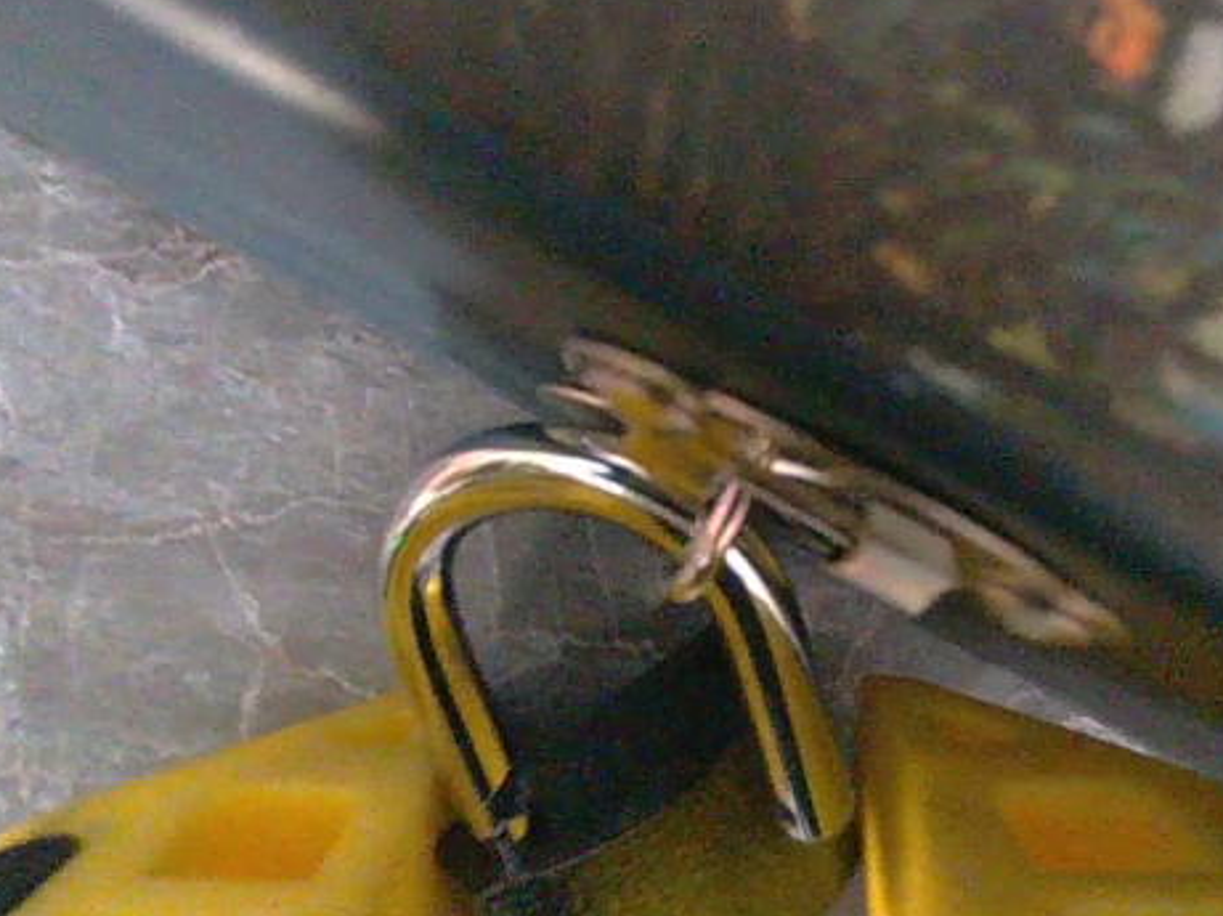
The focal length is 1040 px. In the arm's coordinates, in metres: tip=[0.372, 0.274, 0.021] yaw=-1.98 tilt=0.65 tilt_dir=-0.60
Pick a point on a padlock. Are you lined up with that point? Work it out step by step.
Padlock: pixel (606, 773)
Where the gripper would land if it went straight down: (678, 726)
Error right in the picture ~ -0.008 m
Error up in the picture ~ 0.000 m
Picture right, in the arm's axes = (cos(yaw), sin(yaw)) = (cos(-1.98), sin(-1.98)) = (-0.398, -0.917)
Picture up, in the arm's axes = (-sin(yaw), cos(yaw)) = (0.917, -0.398)
Move = error right * picture right + error up * picture up = -0.008 * (-0.398, -0.917) + 0.000 * (0.917, -0.398) = (0.003, 0.007) m
New position = tip + move = (0.372, 0.274) + (0.003, 0.007) = (0.375, 0.281) m
Length of the move = sqrt(0.003**2 + 0.007**2) = 0.008 m
Lined up (within 0.02 m)? 0.008 < 0.02, so yes
